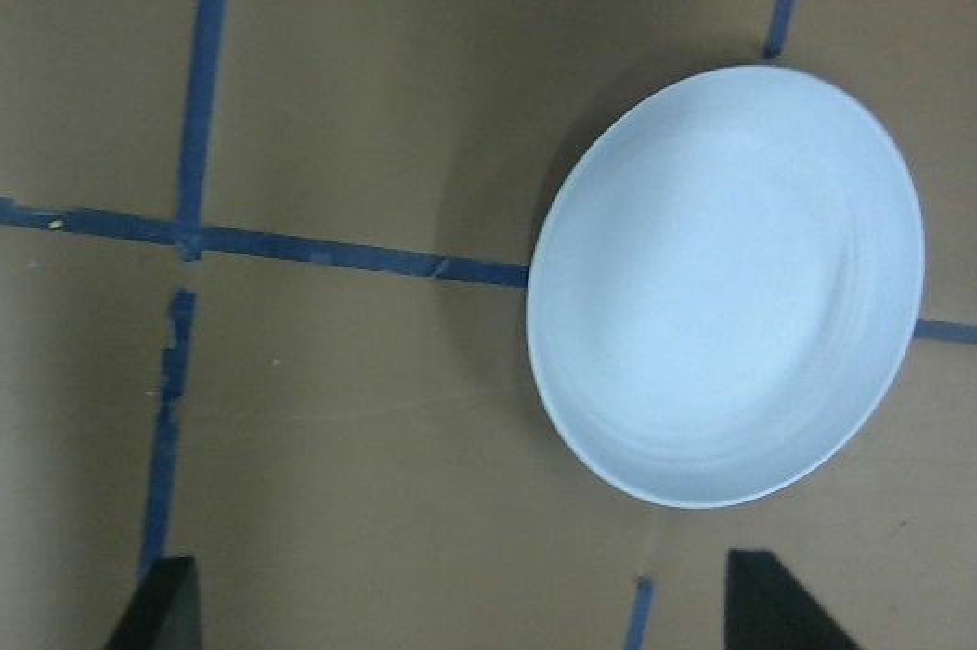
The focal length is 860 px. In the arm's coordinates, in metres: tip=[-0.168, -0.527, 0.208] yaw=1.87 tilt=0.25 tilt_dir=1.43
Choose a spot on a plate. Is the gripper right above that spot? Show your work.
Plate: pixel (727, 281)
Going straight down, the gripper lands at: (303, 296)
Error right in the picture ~ 0.202 m
Error up in the picture ~ -0.005 m
Picture right, in the arm's axes = (cos(yaw), sin(yaw)) = (cos(1.87), sin(1.87)) = (-0.295, 0.956)
Picture up, in the arm's axes = (-sin(yaw), cos(yaw)) = (-0.956, -0.295)
Move = error right * picture right + error up * picture up = 0.202 * (-0.295, 0.956) + (-0.005) * (-0.956, -0.295) = (-0.055, 0.195) m
Goal = tip + move = (-0.168, -0.527) + (-0.055, 0.195) = (-0.223, -0.332) m
Distance to move = sqrt((-0.055)**2 + 0.195**2) = 0.203 m
Lined up (within 0.02 m)? 0.203 >= 0.02, so no
